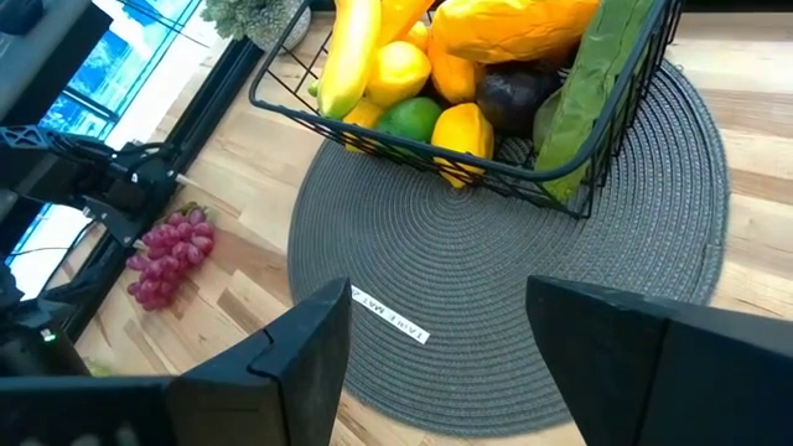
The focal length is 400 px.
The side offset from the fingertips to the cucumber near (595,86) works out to 4 inches to the right.
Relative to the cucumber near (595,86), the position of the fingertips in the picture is lower.
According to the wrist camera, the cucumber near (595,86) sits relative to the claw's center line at 2 inches up.
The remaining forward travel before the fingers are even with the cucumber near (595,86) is 6 inches.
